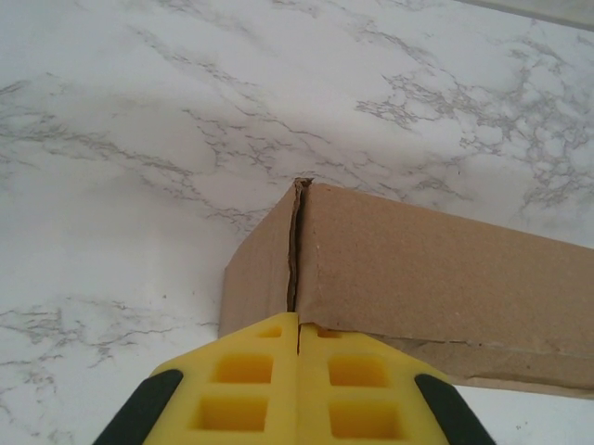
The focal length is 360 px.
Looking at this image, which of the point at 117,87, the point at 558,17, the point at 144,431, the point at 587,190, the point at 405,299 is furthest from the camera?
the point at 558,17

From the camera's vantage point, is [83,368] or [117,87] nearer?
[83,368]

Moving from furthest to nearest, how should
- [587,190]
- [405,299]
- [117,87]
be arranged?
[587,190] → [117,87] → [405,299]

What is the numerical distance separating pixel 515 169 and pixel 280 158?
25.9 centimetres

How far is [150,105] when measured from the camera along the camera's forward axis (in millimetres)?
273

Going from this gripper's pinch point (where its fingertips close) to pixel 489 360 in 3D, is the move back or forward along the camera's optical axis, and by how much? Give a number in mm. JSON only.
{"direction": "forward", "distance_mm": 24}

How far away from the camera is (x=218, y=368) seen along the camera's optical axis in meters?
0.068

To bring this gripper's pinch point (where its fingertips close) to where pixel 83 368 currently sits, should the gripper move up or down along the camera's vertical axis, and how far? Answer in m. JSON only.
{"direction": "down", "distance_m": 0.056}

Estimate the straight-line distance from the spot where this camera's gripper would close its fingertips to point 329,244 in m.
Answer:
0.029

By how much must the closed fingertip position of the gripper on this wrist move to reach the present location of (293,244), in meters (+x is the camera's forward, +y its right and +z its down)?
(0.025, -0.002, -0.022)

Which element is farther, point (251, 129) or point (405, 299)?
point (251, 129)

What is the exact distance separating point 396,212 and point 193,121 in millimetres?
201

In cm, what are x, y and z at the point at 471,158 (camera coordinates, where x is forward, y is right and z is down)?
(36.4, 17.6, -6.3)

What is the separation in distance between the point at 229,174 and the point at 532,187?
0.317 meters

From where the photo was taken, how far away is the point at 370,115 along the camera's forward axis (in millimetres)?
339

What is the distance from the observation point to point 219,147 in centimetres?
28.0

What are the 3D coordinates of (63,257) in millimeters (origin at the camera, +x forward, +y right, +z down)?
(223, -144, 23)

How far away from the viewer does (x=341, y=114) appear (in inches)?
12.93

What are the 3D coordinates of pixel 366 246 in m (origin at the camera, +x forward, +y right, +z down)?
(0.117, 0.023, 0.008)

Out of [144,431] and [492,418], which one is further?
[492,418]

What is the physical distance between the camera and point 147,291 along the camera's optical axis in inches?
9.16

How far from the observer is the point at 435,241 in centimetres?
13.2

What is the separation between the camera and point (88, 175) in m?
0.243

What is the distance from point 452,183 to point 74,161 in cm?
31.6

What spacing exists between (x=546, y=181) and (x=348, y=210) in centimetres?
37.0

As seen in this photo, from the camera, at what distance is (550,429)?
0.969ft

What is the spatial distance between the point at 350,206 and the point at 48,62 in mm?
261
